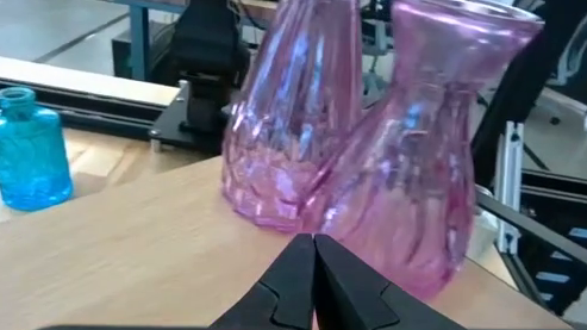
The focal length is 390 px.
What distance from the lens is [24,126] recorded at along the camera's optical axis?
33.6 cm

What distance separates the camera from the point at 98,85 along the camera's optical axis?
2.000ft

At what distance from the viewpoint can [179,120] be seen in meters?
0.507

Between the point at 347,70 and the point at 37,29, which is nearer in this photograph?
the point at 347,70

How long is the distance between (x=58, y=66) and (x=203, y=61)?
2.816 meters

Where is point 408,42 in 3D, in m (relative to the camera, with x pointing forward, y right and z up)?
(0.132, 0.038, 0.041)

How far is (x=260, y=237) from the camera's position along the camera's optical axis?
17.7cm

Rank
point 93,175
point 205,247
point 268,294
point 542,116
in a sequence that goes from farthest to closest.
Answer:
1. point 542,116
2. point 93,175
3. point 205,247
4. point 268,294

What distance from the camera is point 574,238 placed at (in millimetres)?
548

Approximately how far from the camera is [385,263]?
148 millimetres

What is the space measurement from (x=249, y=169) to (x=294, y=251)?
0.092 meters

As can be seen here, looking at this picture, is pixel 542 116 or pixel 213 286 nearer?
pixel 213 286

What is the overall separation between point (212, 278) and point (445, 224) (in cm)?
9.3

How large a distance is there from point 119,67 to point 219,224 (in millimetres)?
2046

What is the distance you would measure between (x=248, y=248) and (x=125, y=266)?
51mm

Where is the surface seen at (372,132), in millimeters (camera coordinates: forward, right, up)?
(144, 29, 12)

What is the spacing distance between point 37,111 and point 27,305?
0.910 ft

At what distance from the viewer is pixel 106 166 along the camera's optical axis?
44.4cm

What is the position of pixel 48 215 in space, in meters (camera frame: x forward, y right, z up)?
(0.165, -0.109, -0.022)

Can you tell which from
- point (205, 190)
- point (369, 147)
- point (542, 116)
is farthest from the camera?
point (542, 116)

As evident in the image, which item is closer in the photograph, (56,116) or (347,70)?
(347,70)

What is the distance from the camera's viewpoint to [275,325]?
0.057 meters

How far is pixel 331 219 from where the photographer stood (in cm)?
15.3
